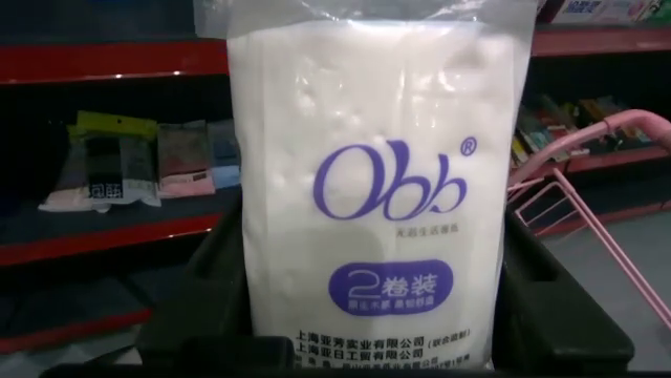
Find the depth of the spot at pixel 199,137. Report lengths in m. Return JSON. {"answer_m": 0.837}
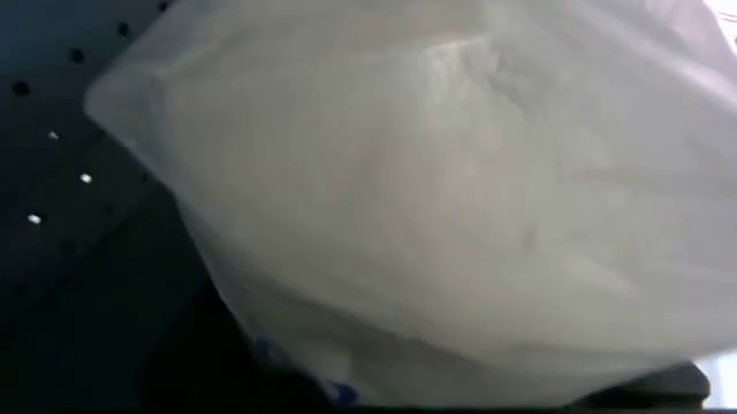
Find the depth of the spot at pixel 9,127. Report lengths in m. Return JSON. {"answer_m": 0.150}
